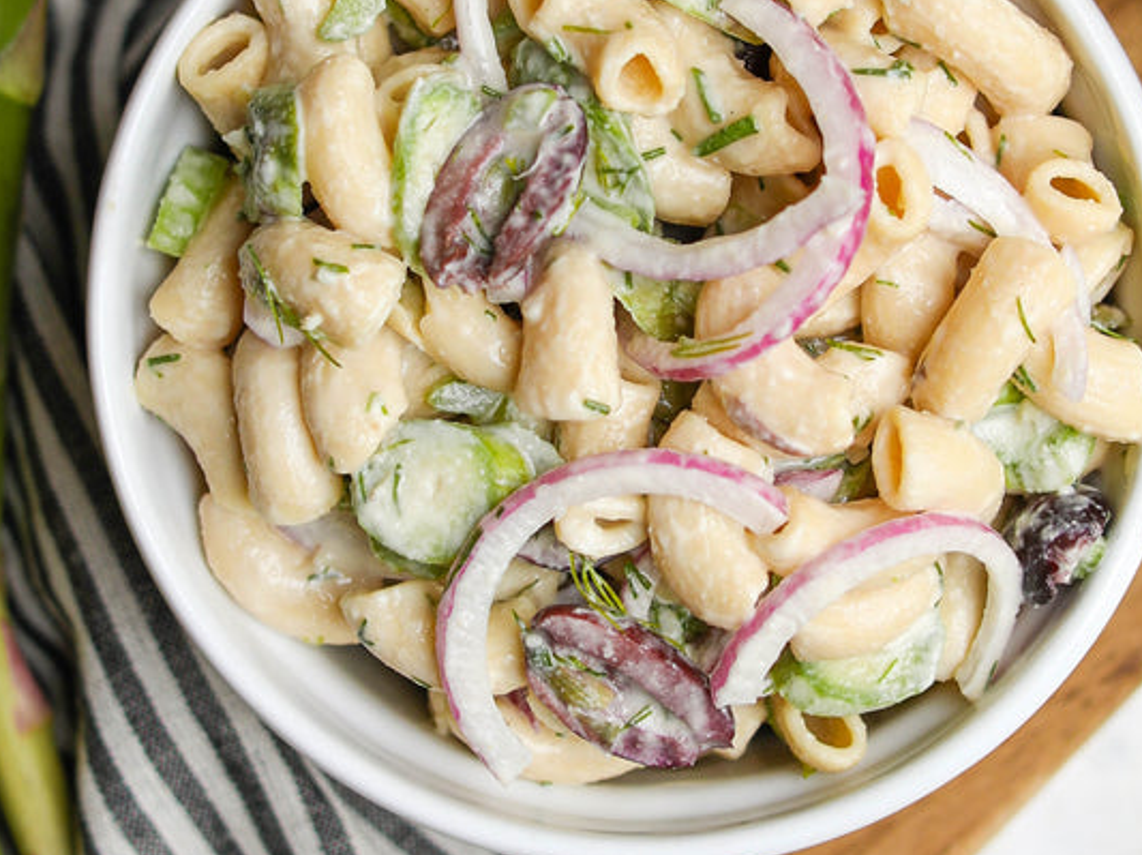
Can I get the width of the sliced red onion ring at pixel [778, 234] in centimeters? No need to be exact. 4 centimeters.
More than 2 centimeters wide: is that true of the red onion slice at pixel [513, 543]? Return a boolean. True
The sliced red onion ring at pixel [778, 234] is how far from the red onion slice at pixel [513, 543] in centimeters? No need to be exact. 5 centimeters.
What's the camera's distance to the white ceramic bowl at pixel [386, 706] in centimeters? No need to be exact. 39 centimeters.
